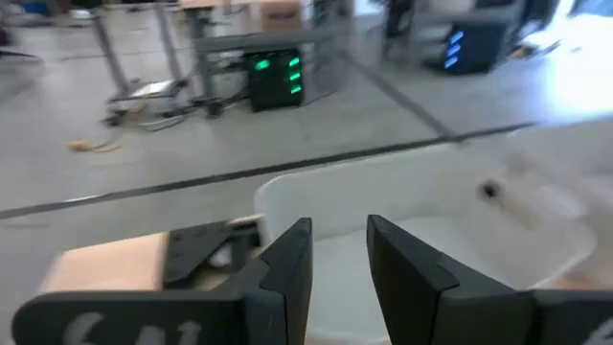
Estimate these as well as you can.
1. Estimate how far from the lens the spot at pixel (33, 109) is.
about 268.9 cm
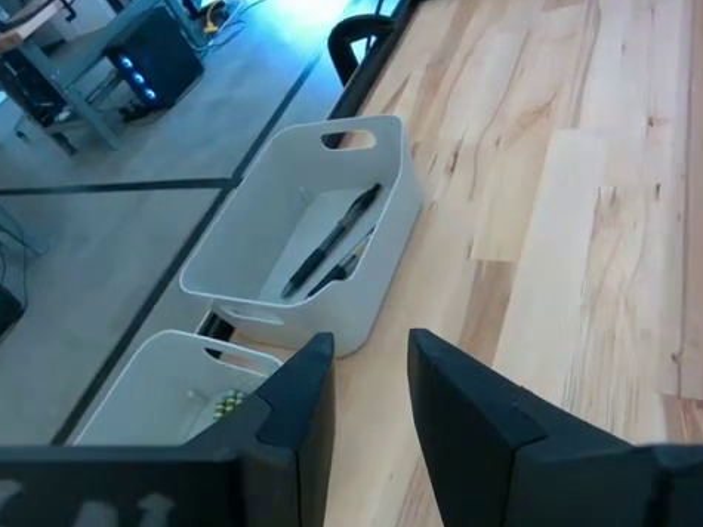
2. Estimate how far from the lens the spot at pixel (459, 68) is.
about 55.8 cm
